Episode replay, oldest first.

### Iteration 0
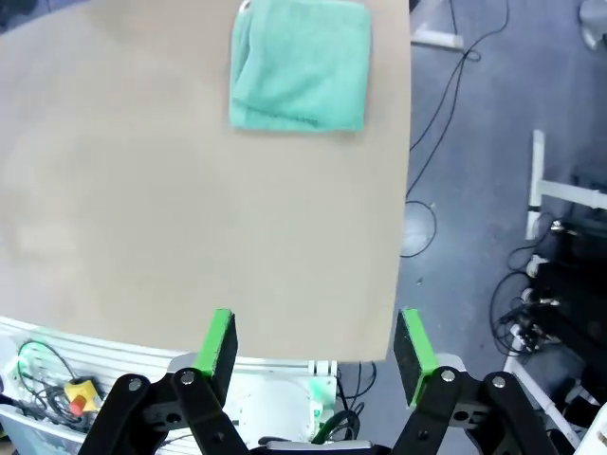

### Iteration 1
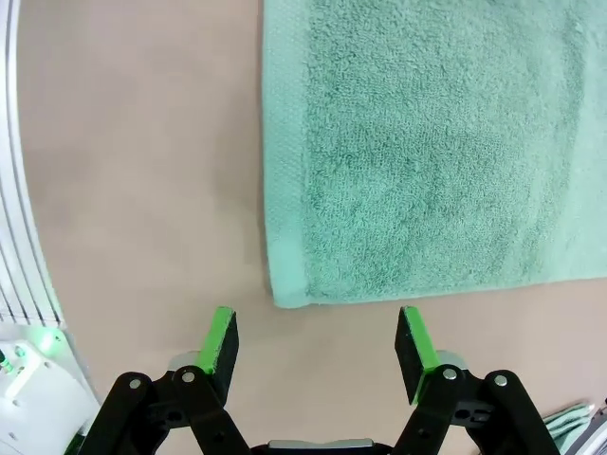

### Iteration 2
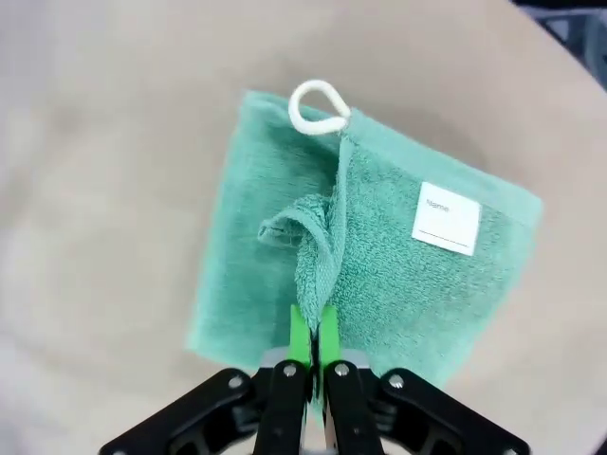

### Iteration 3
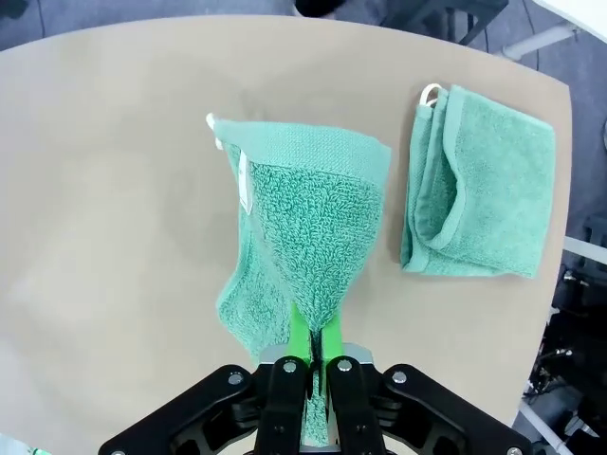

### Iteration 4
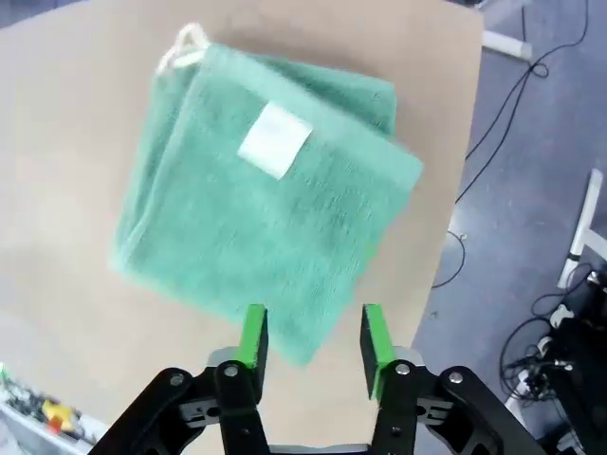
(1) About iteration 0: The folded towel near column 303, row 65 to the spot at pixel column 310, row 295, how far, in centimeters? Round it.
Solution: 32 centimeters or so.
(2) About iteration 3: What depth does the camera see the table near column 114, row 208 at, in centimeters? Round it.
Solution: That's 31 centimeters.
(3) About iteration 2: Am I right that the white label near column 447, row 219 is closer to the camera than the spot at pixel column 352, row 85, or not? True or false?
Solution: true
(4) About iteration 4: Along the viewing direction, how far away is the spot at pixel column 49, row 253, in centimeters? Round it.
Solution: It's 33 centimeters away.
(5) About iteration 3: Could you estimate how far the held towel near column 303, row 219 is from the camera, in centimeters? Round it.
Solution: Roughly 12 centimeters.
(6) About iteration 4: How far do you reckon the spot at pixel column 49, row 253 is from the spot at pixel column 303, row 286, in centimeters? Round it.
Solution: The distance is about 32 centimeters.
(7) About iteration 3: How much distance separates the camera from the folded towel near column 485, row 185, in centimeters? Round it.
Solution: Depth: 31 centimeters.
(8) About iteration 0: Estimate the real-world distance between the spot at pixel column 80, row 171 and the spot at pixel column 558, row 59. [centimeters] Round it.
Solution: My estimate is 189 centimeters.
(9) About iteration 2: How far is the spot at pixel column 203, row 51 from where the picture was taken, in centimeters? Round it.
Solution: Around 17 centimeters.
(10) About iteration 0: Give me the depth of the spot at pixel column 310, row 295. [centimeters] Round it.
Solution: I'd estimate 50 centimeters.
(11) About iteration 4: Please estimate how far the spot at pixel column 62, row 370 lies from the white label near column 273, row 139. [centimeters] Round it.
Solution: About 50 centimeters.
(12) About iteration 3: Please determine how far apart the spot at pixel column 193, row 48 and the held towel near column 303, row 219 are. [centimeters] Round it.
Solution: It's about 27 centimeters.
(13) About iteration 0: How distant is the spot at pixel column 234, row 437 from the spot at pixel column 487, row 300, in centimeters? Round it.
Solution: Roughly 165 centimeters in a straight line.
